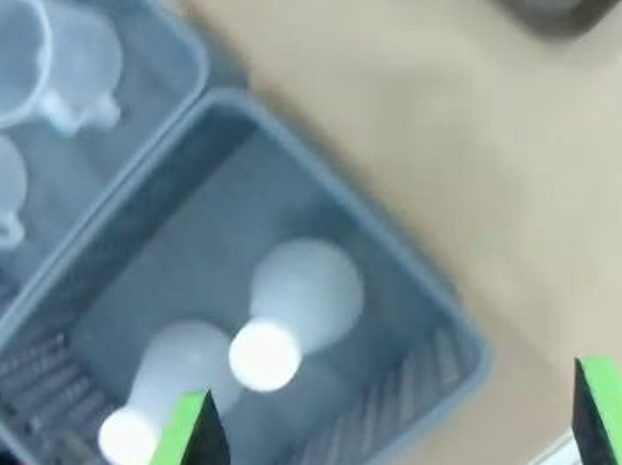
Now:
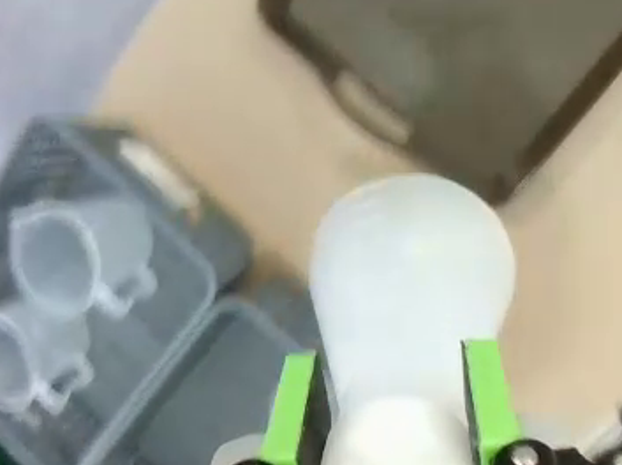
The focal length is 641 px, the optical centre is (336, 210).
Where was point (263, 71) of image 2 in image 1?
out of view
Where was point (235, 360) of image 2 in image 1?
[209, 227]
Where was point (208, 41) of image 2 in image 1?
out of view
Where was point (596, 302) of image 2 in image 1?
out of view
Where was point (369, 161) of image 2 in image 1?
out of view
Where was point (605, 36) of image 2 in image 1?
out of view
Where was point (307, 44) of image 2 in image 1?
out of view
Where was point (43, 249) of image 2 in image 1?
out of view
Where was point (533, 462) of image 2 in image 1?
on the gripper
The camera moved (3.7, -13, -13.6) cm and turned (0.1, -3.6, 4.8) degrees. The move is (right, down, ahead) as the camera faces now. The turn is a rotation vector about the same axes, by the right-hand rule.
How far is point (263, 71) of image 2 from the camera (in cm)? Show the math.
Same point in image 1: out of view, so can't triangulate
Depth by eye ~ 58.3 cm
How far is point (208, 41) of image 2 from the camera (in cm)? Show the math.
Same point in image 1: out of view, so can't triangulate
Depth by eye ~ 58.8 cm
